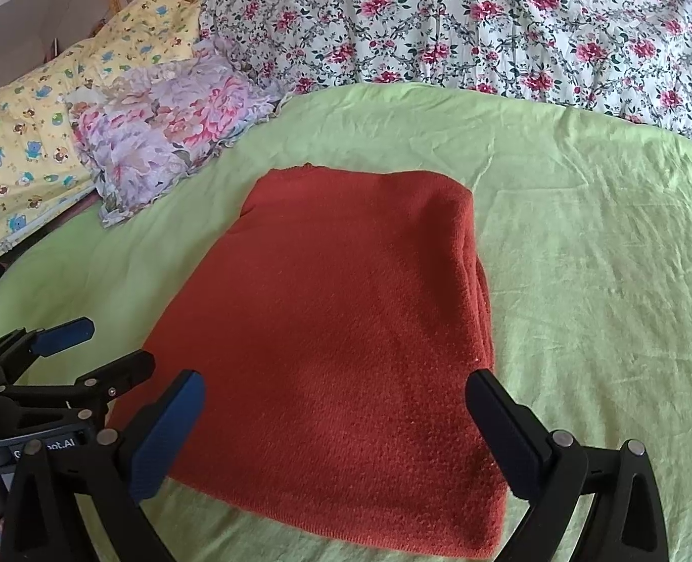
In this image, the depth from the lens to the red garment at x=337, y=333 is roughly 17.2 cm.
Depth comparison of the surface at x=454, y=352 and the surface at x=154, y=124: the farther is the surface at x=154, y=124.
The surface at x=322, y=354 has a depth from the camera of 16.5 cm.
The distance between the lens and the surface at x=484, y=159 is 33.2 cm.
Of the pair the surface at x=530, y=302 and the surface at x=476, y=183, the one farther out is the surface at x=476, y=183.
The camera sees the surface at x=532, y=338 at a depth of 18.5 cm.
